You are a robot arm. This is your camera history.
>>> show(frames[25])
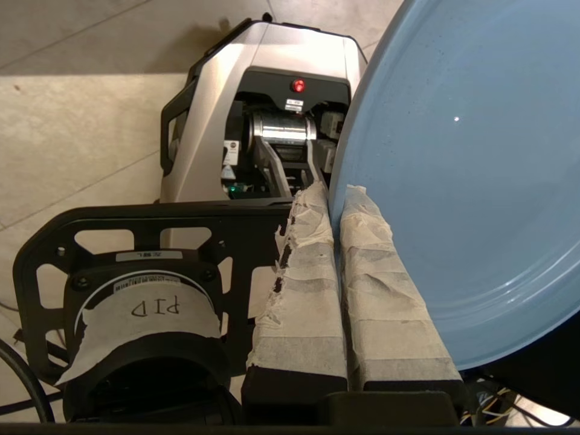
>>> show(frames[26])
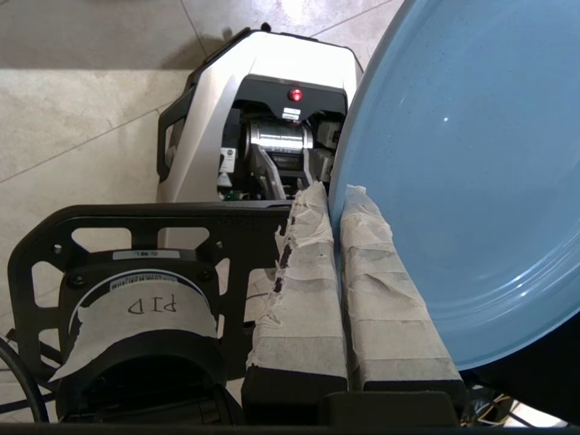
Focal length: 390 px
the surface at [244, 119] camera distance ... 975 millimeters
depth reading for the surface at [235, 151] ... 983 millimeters
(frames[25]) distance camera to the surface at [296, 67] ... 875 millimeters
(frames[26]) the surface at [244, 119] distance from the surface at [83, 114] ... 405 millimeters
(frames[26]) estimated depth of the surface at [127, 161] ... 1080 millimeters
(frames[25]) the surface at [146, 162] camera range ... 1097 millimeters
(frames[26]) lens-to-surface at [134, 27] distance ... 951 millimeters
